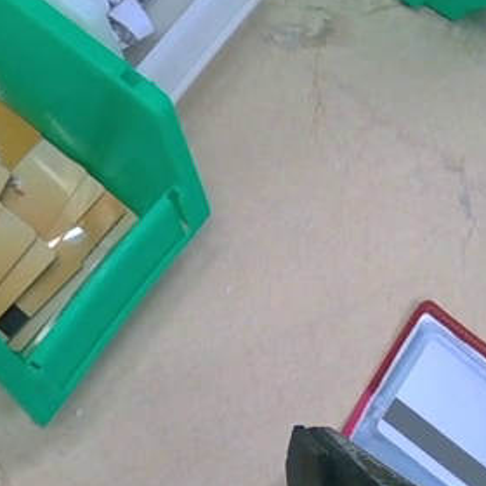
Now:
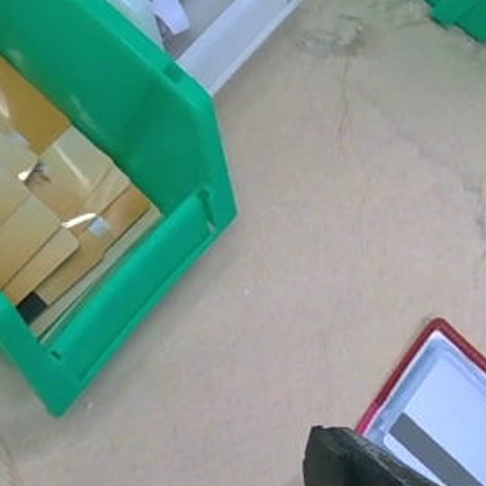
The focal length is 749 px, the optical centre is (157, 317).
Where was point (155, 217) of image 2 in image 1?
[131, 222]
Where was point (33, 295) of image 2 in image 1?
[14, 308]
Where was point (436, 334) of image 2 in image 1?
[426, 317]
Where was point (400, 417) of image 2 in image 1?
[393, 403]
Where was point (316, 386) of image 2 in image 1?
[307, 377]
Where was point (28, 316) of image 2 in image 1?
[10, 330]
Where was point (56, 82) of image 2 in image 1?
[22, 96]
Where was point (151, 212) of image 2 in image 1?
[128, 217]
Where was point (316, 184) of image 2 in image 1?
[294, 177]
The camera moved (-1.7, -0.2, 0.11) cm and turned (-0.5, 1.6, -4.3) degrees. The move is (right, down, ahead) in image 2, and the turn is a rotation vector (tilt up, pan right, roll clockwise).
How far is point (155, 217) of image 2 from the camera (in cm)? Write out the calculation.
Same point in image 1: (131, 222)
Lens distortion: small
Corrected for the turn = (131, 222) rotated by (0.5, -1.6, 4.3) degrees = (117, 213)
Shift in x = 117 - 155 = -38 px
Pixels from centre = 117 - 157 = -40 px
Depth = (focal length * move right - pixels from centre * move ahead) / shift = (749 * (-1.7) - (-40) * 0.11) / (-38) = (-1273.3 - (-4.4)) / (-38) = -1268.9 / (-38) = 33.4 cm
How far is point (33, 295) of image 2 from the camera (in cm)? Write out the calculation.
Same point in image 1: (14, 308)
Lens distortion: small
Corrected for the turn = (14, 308) rotated by (0.5, -1.6, 4.3) degrees = (-6, 290)
Shift in x = -6 - 33 = -39 px
Pixels from centre = -6 - 157 = -163 px
Depth = (focal length * move right - pixels from centre * move ahead) / shift = (749 * (-1.7) - (-163) * 0.11) / (-39) = (-1273.3 - (-17.93)) / (-39) = -1255.37 / (-39) = 32.2 cm
